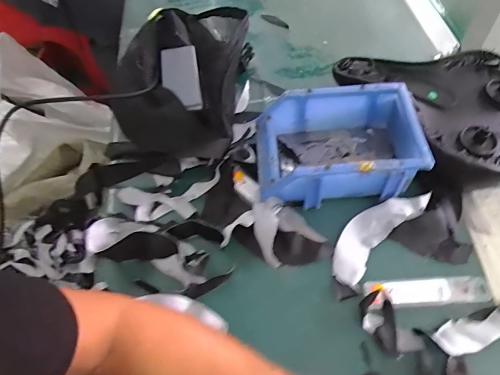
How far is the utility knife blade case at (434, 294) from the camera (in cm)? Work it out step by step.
Endpoints: (364, 295), (487, 287)
Real size ~ 12.2 cm
Apparent size = sqrt((487 - 364)**2 + (295 - 287)**2) = 123 px
Focal length ~ 370 px
Depth = focal length * real size / apparent size = 370 * 12.2 / 123 = 36.7 cm
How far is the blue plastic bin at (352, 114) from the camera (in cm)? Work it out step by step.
Endpoints: (257, 152), (432, 153)
Real size ~ 20.1 cm
Apparent size = sqrt((432 - 257)**2 + (153 - 152)**2) = 175 px
Depth = focal length * real size / apparent size = 370 * 20.1 / 175 = 42.5 cm
